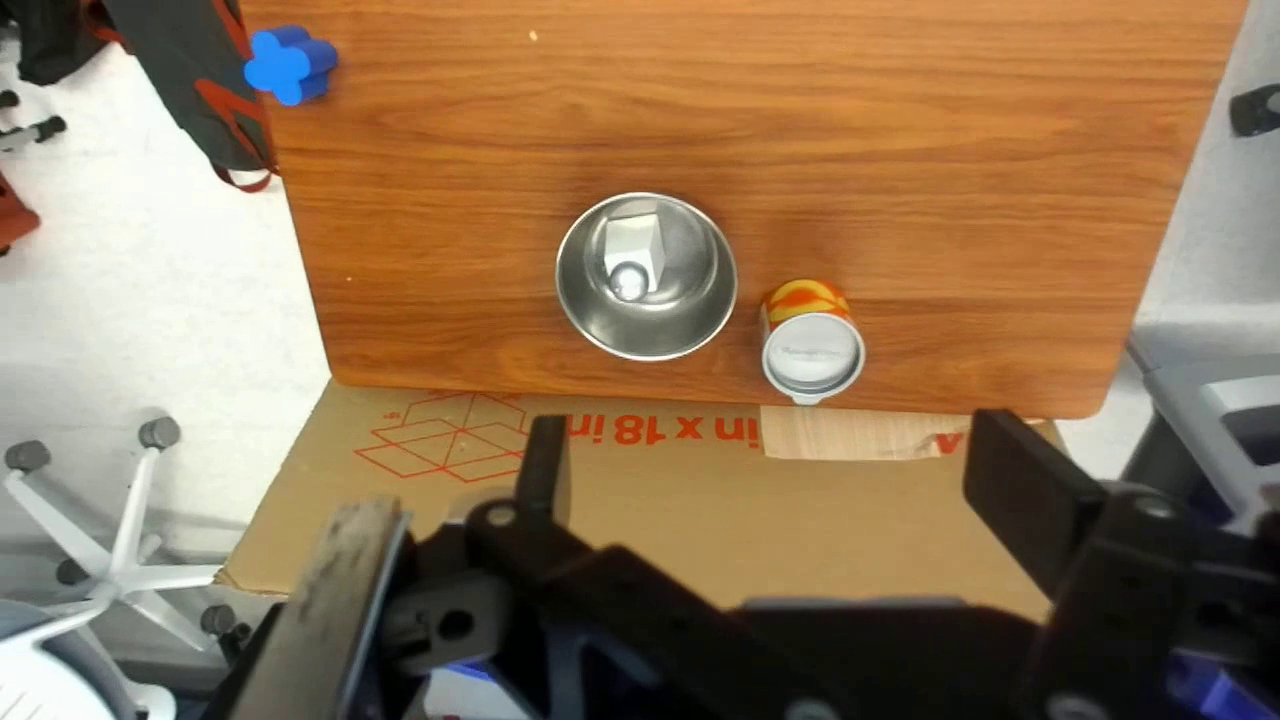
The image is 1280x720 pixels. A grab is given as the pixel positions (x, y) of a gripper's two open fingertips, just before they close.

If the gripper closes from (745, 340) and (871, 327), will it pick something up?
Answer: Yes

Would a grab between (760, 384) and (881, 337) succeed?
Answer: Yes

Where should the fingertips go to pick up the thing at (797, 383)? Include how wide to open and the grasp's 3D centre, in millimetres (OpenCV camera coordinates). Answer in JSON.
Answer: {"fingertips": [[746, 345], [871, 319]], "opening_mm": 86, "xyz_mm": [116, -20, 507]}

